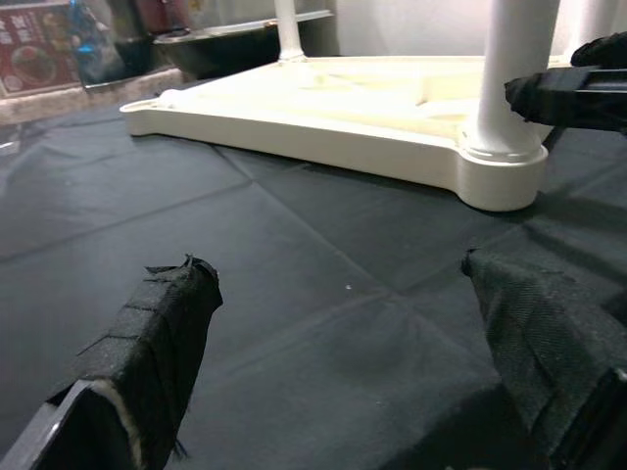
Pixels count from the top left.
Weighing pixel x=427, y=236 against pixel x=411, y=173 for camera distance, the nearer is pixel x=427, y=236.
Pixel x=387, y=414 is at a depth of 14 cm.
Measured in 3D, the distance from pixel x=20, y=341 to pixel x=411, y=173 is 25 cm.
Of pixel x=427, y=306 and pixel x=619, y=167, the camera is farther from pixel x=619, y=167.
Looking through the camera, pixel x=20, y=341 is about 19 cm away.
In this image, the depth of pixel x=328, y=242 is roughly 23 cm.
